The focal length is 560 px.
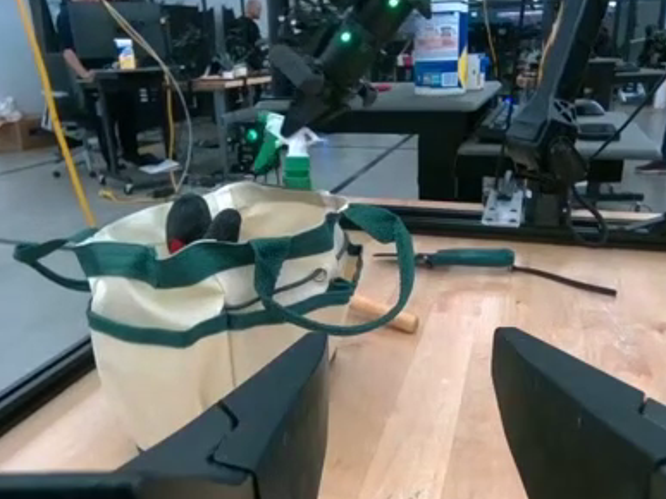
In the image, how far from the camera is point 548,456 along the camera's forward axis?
80 mm

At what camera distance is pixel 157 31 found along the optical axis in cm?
401.8

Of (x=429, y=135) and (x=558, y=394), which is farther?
(x=429, y=135)

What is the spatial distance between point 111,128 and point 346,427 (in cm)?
431.0

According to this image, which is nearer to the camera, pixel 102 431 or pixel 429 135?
pixel 102 431

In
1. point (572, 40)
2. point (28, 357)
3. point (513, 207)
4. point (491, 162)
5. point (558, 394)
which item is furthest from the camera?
point (28, 357)

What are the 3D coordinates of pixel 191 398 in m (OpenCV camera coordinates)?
(-0.083, 0.088, 0.333)

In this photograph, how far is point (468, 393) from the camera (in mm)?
412

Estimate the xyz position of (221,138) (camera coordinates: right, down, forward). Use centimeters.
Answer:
(-94.8, -94.4, 479.1)

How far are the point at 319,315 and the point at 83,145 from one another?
4814 millimetres

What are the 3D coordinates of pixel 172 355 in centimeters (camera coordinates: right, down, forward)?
(-9.3, 6.2, 32.8)

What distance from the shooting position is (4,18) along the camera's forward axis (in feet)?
19.131

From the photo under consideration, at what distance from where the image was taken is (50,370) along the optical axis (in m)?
0.438

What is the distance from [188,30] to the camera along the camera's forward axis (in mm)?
4412

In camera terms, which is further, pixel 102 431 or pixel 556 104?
pixel 556 104

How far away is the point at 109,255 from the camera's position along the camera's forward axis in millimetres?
336

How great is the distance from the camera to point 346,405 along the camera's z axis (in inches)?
15.99

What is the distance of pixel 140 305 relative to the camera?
324 millimetres

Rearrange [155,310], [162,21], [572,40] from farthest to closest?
[162,21]
[572,40]
[155,310]

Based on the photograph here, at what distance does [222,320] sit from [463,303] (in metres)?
0.297

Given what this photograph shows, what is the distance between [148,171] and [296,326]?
4.385 metres

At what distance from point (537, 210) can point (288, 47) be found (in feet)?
1.249

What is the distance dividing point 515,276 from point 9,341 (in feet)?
7.480
